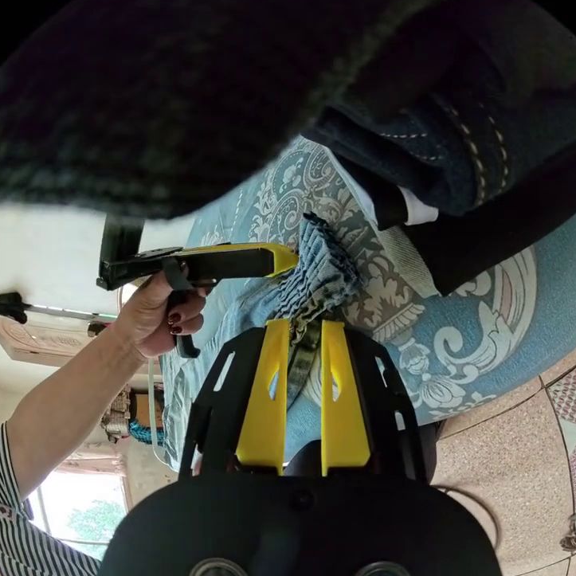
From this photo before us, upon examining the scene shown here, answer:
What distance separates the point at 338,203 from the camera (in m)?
0.262

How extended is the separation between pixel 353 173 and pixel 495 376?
168 millimetres

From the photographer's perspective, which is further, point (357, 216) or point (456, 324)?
point (357, 216)

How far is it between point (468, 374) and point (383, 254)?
12.4cm

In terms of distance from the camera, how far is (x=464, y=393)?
0.128 m

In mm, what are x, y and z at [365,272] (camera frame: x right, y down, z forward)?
(73, -16, 206)

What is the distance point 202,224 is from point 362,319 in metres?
0.940

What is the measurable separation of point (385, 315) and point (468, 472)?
0.783 m

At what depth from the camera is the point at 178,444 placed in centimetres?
74.7

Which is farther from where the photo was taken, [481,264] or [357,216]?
[357,216]

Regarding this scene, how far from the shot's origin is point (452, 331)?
128 millimetres

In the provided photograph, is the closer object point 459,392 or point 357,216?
point 459,392

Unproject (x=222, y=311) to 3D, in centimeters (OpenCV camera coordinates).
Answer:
(-15.7, 5.2, 52.4)

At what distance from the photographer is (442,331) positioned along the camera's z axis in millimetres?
134

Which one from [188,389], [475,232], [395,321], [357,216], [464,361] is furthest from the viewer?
[188,389]

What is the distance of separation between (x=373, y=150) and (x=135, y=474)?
165.72 inches

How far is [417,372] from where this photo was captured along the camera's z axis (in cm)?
14.4

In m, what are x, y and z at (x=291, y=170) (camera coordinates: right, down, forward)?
(0.003, -0.216, 0.386)

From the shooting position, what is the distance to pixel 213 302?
0.609m

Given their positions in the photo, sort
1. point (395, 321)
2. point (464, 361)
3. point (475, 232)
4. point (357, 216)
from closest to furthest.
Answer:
point (475, 232)
point (464, 361)
point (395, 321)
point (357, 216)

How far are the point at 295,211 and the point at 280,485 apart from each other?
1.125 feet

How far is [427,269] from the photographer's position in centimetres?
12.4

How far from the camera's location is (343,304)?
21.7 cm
